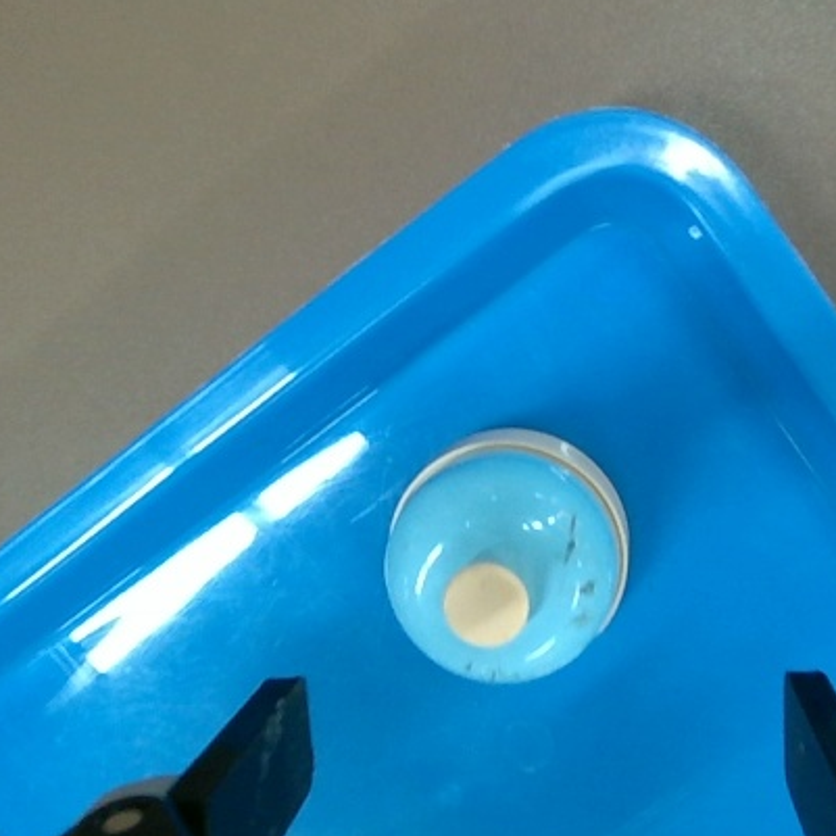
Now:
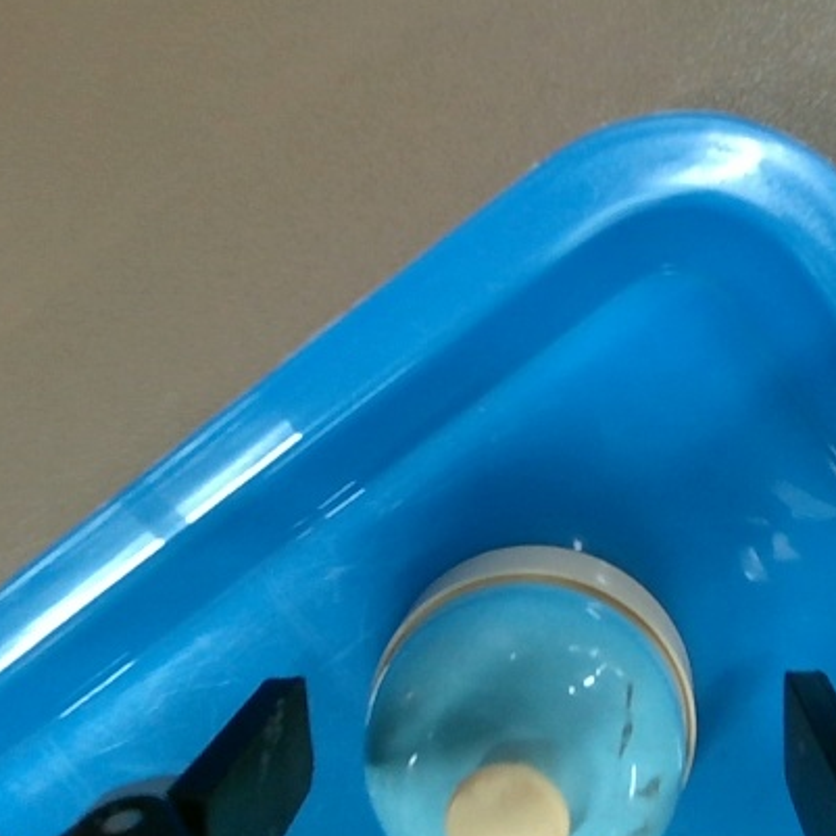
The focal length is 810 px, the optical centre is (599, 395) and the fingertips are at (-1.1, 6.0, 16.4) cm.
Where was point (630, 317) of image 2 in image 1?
[577, 262]
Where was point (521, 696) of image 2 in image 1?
[499, 523]
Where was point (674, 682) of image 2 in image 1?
[609, 522]
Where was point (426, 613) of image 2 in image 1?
[431, 472]
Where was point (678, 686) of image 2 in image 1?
[613, 526]
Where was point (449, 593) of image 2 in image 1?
[448, 458]
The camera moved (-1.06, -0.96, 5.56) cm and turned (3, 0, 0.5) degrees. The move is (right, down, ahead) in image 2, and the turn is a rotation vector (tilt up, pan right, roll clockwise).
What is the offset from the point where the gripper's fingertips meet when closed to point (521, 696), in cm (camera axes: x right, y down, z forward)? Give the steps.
In image 1: (499, 523)
Lens distortion: small
Without the rotation = (499, 523) rotated by (-3, 0, -0.5) degrees = (499, 568)
Disparity in y = 568 − 696 = -128 px
Pixels from centre = 568 − 395 = 173 px
Depth = (focal length × move down − pixels from centre × move ahead) / disparity = (810 × (-0.96) − 173 × 5.56) / (-128) = (-777.6 − 961.88) / (-128) = -1739.48 / (-128) = 13.6 cm
Right of the camera = (x − centre x) × depth / focal length = (521 − 599) × 13.6 / 810 = -1.3 cm
Down from the camera = (y − centre y) × depth / focal length = (696 − 395) × 13.6 / 810 = 5.1 cm
From the fingertips = (right, down, depth) − fingertips = (-1.3, 5.1, 13.6) − (-1.1, 6.0, 16.4) = (-0.2, -0.9, -2.8) cm
Between the fingers? maybe
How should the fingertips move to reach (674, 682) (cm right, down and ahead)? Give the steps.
In image 1: (609, 522)
Lens distortion: small
Without the rotation = (609, 522) rotated by (-3, 0, -0.5) degrees = (610, 566)
Disparity in y = 566 − 682 = -116 px
Pixels from centre = 566 − 395 = 171 px
Depth = (focal length × move down − pixels from centre × move ahead) / disparity = (810 × (-0.96) − 171 × 5.56) / (-116) = (-777.6 − 950.76) / (-116) = -1728.36 / (-116) = 14.9 cm
Right of the camera = (x − centre x) × depth / focal length = (674 − 599) × 14.9 / 810 = 1.4 cm
Down from the camera = (y − centre y) × depth / focal length = (682 − 395) × 14.9 / 810 = 5.3 cm
From the fingertips = (right, down, depth) − fingertips = (1.4, 5.3, 14.9) − (-1.1, 6.0, 16.4) = (2.5, -0.7, -1.5) cm
Between the fingers? maybe
